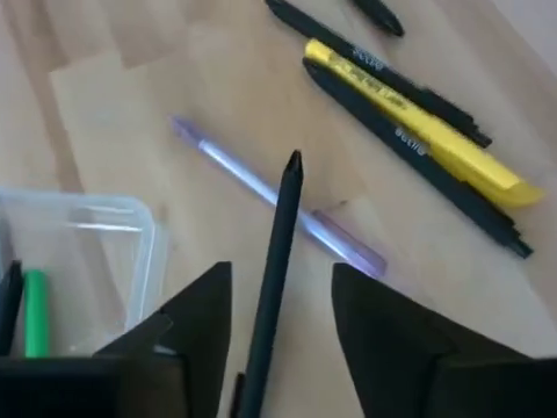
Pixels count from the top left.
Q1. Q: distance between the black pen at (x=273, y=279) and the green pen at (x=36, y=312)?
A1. about 114 millimeters

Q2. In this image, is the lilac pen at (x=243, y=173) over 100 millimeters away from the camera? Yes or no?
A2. yes

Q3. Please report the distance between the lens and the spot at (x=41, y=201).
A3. about 195 millimeters

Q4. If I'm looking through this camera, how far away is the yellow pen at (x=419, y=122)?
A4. about 192 millimeters

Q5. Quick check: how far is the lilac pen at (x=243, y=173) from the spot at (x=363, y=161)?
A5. about 63 millimeters

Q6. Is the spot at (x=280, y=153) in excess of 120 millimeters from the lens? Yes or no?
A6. yes

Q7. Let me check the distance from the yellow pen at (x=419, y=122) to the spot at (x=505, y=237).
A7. about 66 millimeters

